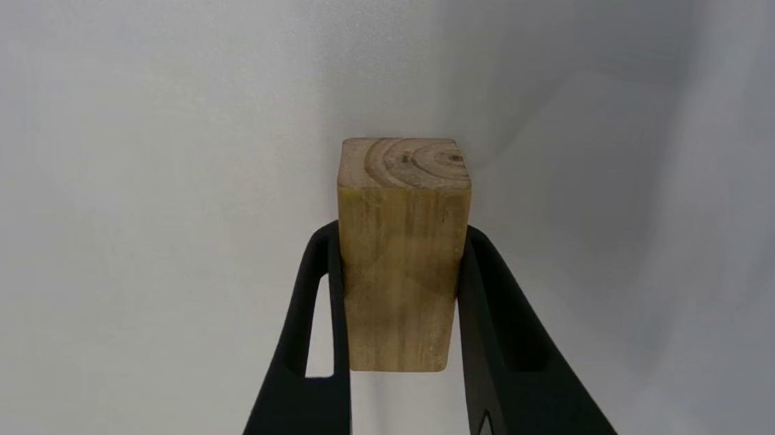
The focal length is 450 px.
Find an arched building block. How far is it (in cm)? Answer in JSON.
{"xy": [404, 256], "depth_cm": 10.7}
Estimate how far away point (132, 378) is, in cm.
20.9
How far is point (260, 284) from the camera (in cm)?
16.5
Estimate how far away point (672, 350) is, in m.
0.15
